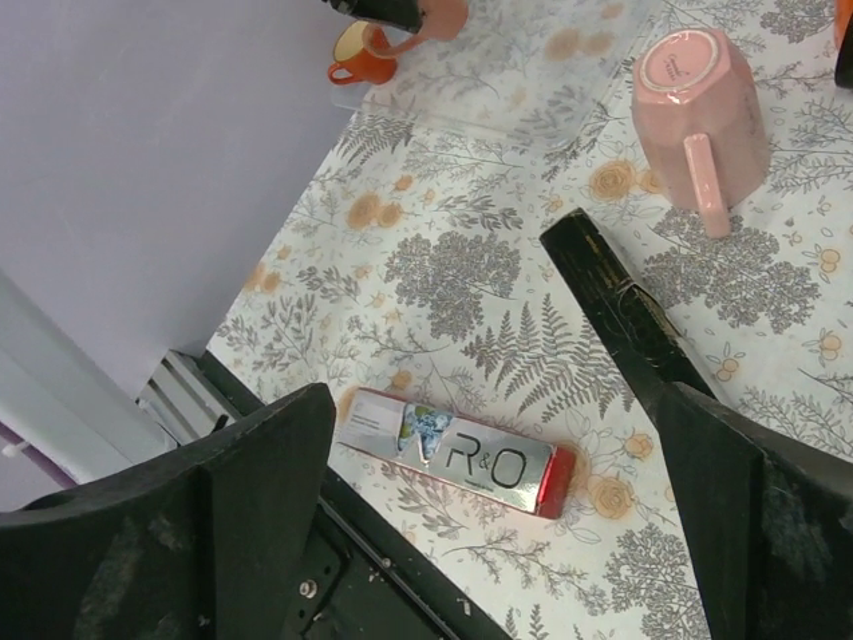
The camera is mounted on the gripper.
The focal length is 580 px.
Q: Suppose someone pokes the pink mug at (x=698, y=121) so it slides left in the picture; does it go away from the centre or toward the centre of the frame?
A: toward the centre
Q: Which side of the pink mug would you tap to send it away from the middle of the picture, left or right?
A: left
